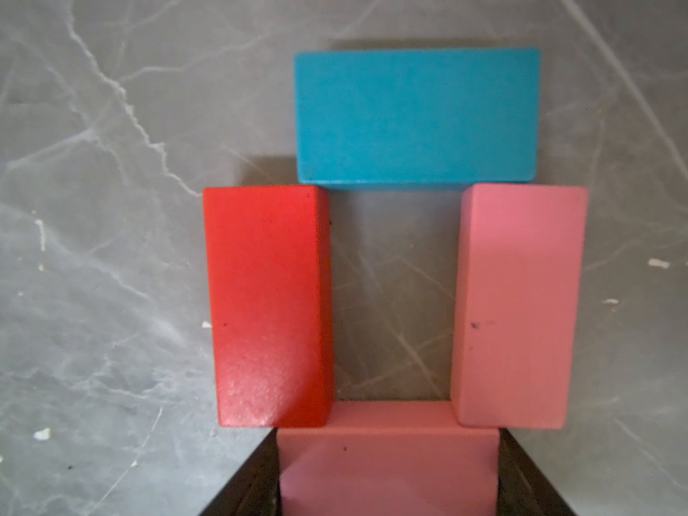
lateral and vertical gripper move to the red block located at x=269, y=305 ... Left 3.0 centimeters; up 4.6 centimeters.
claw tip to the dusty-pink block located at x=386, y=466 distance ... 1.5 centimeters.
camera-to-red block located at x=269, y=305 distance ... 7.7 centimeters.
